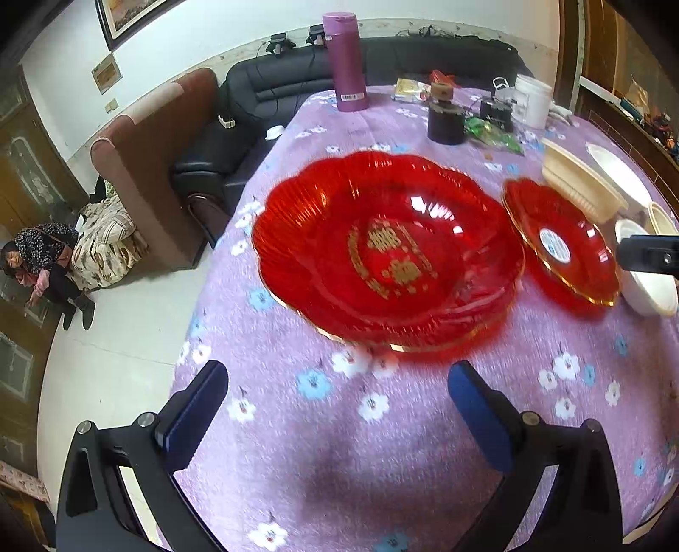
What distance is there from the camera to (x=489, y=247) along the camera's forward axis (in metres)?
0.184

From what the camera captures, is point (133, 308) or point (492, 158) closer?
point (492, 158)

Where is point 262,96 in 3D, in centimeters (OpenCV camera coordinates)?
(-42.8, -105.4, 112.7)

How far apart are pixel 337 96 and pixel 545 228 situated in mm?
440

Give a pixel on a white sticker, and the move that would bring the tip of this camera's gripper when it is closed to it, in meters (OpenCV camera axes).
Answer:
(560, 242), offset (0.235, -0.081, 0.068)

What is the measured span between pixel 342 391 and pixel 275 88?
4.990ft

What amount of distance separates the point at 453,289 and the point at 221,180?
1.138 m

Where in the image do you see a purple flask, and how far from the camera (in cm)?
(346, 62), 35.0 cm

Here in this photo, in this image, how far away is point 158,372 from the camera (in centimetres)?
99.9

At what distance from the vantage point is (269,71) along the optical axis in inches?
40.16

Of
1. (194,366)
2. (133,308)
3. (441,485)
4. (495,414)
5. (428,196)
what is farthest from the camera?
(133,308)

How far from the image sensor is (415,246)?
0.722 ft

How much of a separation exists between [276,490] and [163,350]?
1.270 meters

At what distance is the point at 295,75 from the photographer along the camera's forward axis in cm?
104.1

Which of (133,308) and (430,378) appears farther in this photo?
(133,308)

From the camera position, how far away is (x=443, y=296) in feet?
0.623

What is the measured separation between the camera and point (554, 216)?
0.209 metres

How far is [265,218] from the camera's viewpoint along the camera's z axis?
184 mm

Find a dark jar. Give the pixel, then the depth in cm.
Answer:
(444,117), 29.2 cm

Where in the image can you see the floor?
[106,339]

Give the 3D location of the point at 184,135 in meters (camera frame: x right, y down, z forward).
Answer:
(-0.804, -0.784, 1.014)
